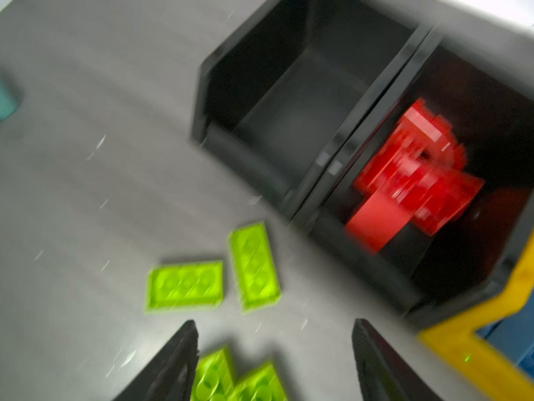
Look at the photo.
Input: To reach the yellow container at (x=512, y=383) from the image centre, should the gripper move towards or away from the image's right edge?
Output: towards
Input: Looking at a transparency of this image from the side where it reads correctly, is the yellow container at (x=512, y=383) to the right or left?
Output: right
